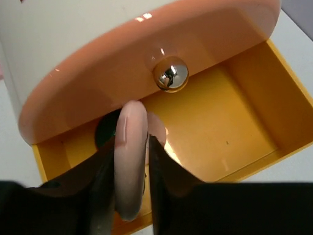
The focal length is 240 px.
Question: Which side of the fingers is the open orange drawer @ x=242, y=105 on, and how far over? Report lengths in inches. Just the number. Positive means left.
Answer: -4.5

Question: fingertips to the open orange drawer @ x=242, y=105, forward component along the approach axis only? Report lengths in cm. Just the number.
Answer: 9.6

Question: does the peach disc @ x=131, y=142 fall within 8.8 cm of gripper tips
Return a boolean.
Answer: true

